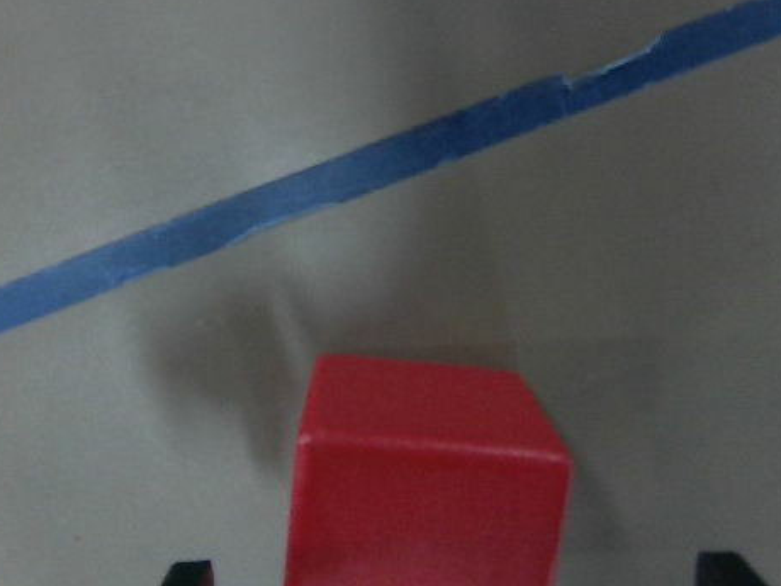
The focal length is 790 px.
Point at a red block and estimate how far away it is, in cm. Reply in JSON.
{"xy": [435, 467], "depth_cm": 13.5}
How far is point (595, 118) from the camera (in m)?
0.170
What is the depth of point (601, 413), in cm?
18.5
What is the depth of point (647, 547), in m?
0.193
